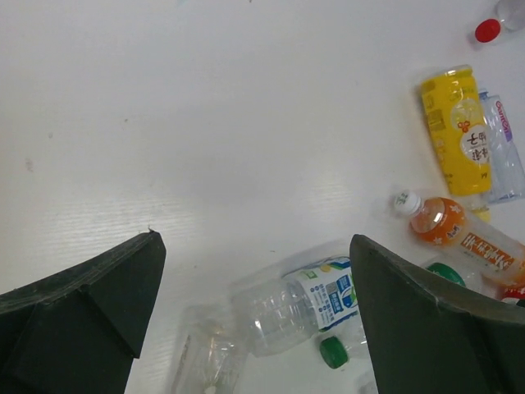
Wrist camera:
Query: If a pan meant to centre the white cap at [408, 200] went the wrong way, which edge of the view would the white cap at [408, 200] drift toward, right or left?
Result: right
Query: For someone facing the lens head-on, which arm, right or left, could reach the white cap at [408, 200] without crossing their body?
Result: left
